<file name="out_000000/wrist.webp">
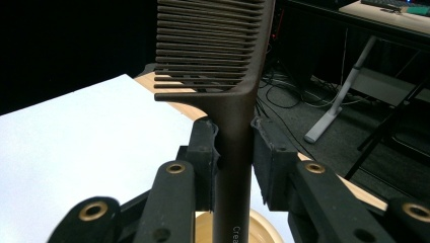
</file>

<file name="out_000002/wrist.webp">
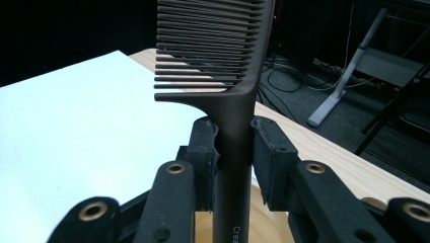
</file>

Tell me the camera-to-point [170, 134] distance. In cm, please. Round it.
32 cm.
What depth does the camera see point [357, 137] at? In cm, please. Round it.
I'd say 129 cm.
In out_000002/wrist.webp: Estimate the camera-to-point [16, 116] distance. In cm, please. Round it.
Around 32 cm.
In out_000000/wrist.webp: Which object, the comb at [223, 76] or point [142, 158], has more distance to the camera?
Point [142, 158] sits farther back.
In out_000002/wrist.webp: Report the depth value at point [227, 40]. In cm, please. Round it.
The depth is 9 cm.
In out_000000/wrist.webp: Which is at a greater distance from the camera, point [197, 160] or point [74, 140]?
I think point [74, 140].
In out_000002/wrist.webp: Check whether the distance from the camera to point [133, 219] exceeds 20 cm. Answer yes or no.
no
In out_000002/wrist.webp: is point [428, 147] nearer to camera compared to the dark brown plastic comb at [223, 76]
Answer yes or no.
no
